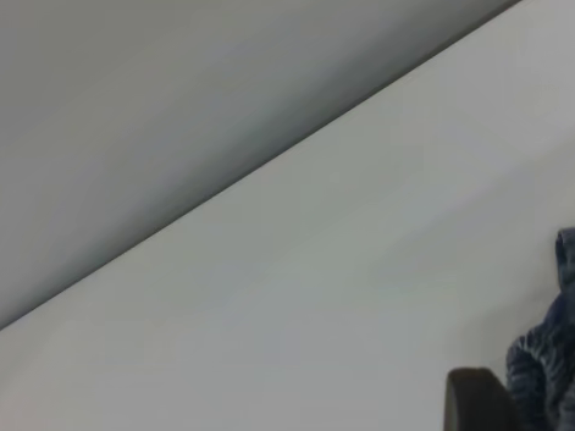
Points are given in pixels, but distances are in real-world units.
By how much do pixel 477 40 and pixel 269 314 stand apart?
26.2 centimetres

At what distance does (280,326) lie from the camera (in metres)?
0.54

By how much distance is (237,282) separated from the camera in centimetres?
57.2

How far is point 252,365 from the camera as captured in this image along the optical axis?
534 mm

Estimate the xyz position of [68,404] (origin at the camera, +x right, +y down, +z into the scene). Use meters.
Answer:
(-0.173, 0.150, 0.594)

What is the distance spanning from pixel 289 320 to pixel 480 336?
0.14 meters

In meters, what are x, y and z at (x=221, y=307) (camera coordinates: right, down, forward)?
(-0.050, 0.070, 0.569)

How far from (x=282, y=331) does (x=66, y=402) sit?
19.3 cm

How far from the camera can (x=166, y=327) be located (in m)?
0.58

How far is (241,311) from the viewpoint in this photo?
0.56 meters

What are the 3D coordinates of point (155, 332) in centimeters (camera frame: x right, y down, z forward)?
(-10.3, 9.2, 58.6)

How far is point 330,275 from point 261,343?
70 mm

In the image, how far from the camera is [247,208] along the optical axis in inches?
23.62

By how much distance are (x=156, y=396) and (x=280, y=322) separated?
0.11 m

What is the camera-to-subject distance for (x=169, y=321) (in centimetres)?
58.4

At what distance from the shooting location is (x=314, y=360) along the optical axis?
0.52m

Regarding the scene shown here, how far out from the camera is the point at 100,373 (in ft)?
1.95

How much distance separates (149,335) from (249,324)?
8.9 cm
